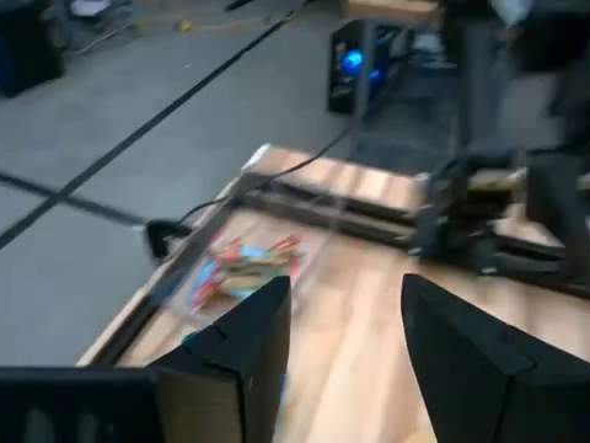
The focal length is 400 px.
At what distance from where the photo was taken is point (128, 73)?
3.116m

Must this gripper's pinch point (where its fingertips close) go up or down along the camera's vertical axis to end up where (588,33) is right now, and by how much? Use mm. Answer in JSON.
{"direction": "up", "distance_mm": 150}

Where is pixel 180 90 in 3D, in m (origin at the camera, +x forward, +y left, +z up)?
(2.870, 0.814, 0.931)

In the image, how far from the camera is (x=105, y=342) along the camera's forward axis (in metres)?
0.500

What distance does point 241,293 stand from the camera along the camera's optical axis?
0.543 m

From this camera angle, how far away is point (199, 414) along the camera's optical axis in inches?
1.73

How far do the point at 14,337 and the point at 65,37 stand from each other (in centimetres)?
303.4

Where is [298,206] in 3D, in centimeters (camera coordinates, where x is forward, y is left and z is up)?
(68.4, -0.6, 2.6)

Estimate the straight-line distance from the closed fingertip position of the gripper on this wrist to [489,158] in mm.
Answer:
210

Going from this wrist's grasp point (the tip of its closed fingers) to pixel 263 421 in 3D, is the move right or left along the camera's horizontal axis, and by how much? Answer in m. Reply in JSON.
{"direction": "left", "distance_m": 0.021}

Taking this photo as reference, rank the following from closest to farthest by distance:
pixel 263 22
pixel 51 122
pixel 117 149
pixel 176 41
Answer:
pixel 117 149 → pixel 51 122 → pixel 176 41 → pixel 263 22

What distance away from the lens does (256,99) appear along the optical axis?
2754 millimetres

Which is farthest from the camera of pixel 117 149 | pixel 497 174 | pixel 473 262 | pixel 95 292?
pixel 117 149

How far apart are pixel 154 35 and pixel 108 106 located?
1.375 meters

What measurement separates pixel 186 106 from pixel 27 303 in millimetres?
1597

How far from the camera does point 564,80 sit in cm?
28.3

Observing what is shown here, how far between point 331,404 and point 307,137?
6.751 feet

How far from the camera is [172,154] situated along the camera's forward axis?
228.3cm

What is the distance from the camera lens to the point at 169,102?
2.748 meters

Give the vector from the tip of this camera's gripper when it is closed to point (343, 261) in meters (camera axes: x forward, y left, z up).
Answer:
(0.498, -0.060, -0.041)

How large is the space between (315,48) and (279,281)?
363.3cm

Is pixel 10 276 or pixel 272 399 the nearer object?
pixel 272 399

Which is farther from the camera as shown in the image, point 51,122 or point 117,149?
point 51,122

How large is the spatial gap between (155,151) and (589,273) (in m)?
2.343

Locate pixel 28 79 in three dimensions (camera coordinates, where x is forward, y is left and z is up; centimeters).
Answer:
(296.5, 193.3, 103.2)

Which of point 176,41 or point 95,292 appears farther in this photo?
point 176,41

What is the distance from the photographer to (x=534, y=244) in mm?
594
